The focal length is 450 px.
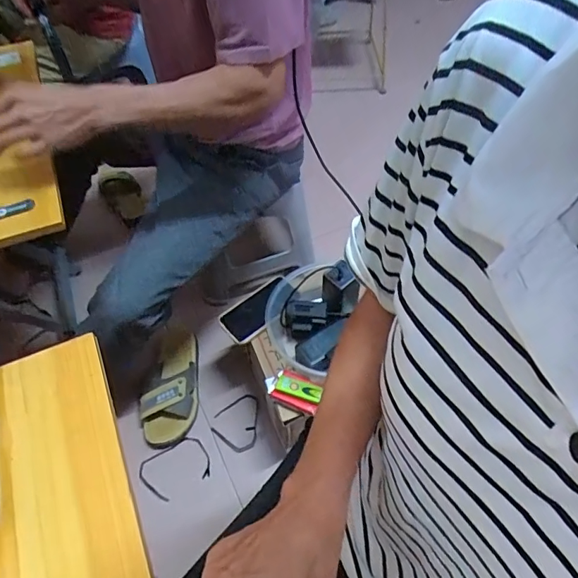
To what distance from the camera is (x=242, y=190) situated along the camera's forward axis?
83.6cm

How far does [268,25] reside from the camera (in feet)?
2.017

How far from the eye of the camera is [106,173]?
4.143ft

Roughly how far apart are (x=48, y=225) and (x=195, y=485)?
0.548 m

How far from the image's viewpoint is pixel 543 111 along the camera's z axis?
18.2cm

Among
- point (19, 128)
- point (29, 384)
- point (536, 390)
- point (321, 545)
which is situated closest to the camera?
point (536, 390)

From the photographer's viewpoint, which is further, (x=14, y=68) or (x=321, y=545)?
(x=14, y=68)

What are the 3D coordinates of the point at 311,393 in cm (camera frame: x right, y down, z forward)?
(3.7, 17.7, 75.5)

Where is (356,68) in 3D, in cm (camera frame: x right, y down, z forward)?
(29.1, -95.6, 193.5)

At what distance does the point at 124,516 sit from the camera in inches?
15.02

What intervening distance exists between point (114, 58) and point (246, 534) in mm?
1479

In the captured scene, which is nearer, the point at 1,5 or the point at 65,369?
the point at 65,369

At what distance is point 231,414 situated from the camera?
0.944 meters

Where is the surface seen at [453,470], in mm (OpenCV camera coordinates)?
(87, 96, 238)

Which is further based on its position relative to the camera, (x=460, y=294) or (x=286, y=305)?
(x=286, y=305)

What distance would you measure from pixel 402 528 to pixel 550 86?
28.2cm

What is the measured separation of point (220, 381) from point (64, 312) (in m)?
0.502

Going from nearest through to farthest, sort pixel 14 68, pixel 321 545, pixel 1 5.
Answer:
pixel 321 545, pixel 14 68, pixel 1 5

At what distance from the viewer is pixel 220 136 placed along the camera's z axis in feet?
2.369

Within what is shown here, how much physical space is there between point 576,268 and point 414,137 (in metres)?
0.139

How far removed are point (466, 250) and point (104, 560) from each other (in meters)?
0.360

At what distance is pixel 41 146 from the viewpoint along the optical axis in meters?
0.614

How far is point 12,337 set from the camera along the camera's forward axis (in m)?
0.972
